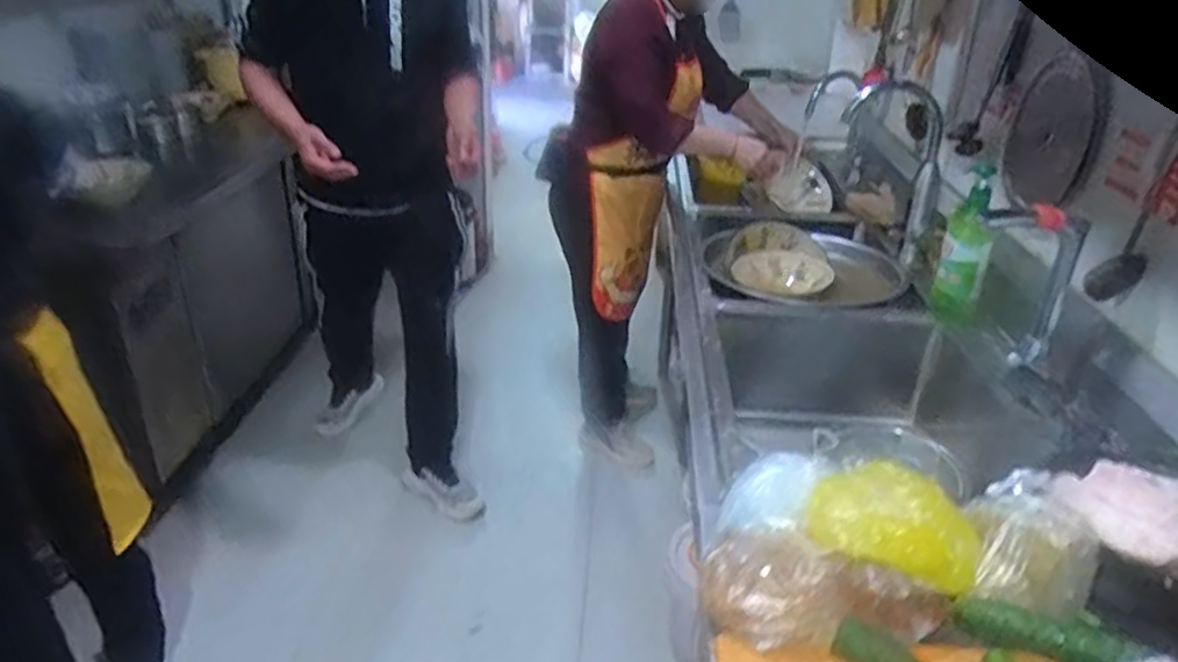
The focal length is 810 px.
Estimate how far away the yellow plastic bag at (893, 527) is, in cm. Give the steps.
Endpoints: (810, 491), (982, 557)
Physical size ≈ 18.4 cm
Apparent size = √((982 - 810)² + (557 - 491)²) = 184 px
Distance = focal length · physical size / apparent size = 810 · 18.4 / 184 = 81.0 cm
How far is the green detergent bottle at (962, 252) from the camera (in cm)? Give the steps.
Endpoints: (989, 162), (947, 322)
Physical size ≈ 29.3 cm
Apparent size = √((989 - 947)² + (322 - 162)²) = 165 px
Distance = focal length · physical size / apparent size = 810 · 29.3 / 165 = 143.8 cm
